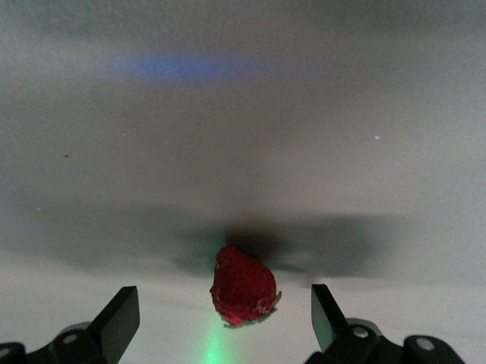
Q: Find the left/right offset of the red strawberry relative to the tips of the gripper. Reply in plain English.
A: Something like 0.010 m to the right.
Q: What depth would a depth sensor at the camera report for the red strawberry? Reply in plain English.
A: The depth is 0.129 m.
